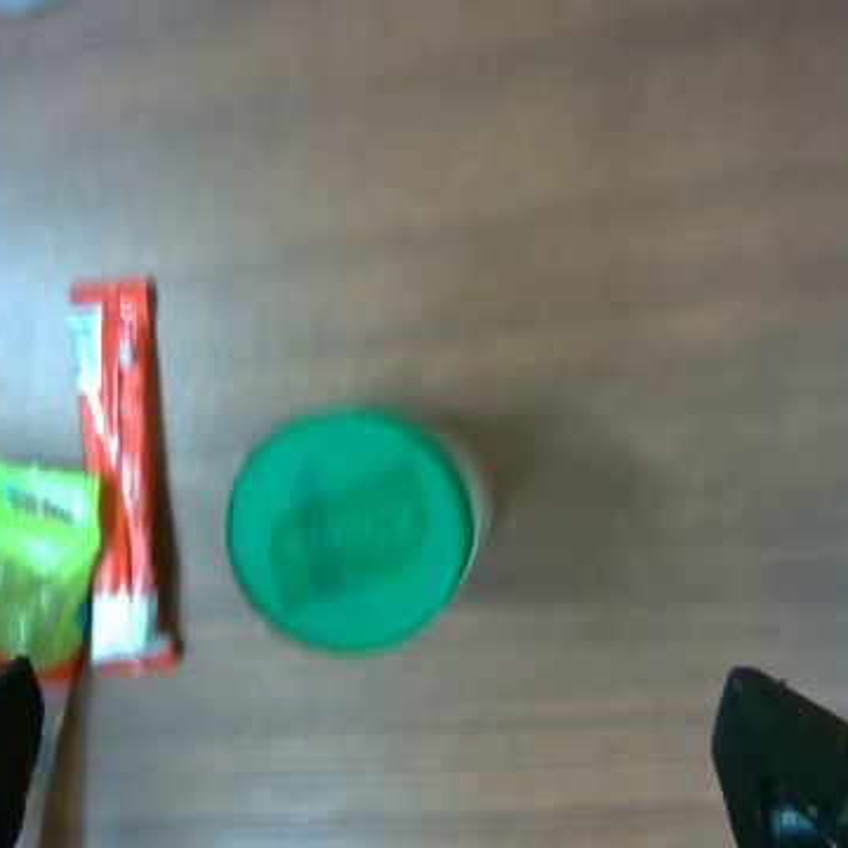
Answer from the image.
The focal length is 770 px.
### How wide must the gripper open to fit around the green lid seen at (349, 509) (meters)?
~0.065 m.

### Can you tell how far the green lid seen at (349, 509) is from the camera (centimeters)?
~19.7 cm.

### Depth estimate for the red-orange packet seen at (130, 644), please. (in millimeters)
~294 mm.

